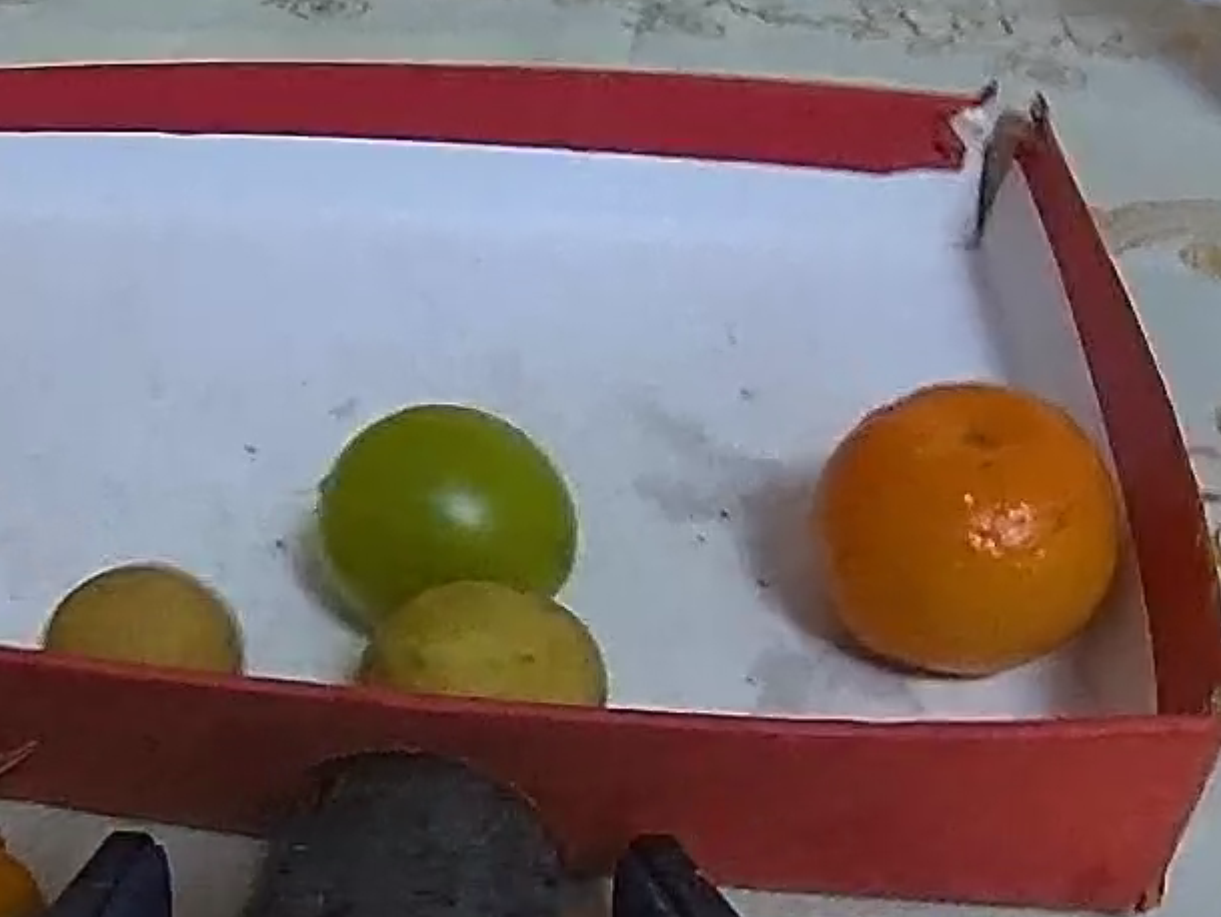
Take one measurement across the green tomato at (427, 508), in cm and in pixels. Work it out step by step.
Physical size ≈ 3.5 cm
Opposite edges: (319, 524), (567, 489)
Size in pixels = √((567 − 319)² + (524 − 489)²) = 250 px
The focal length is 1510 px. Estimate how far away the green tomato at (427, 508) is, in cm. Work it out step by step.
Distance from the camera = focal length × physical size ÷ size in pixels = 1510 × 3.5 ÷ 250 = 21.1 cm
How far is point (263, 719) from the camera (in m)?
0.17
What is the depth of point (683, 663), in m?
0.22
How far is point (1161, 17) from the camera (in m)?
0.49
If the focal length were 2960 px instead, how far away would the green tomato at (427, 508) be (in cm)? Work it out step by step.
Distance from the camera = focal length × physical size ÷ size in pixels = 2960 × 3.5 ÷ 250 = 41.4 cm
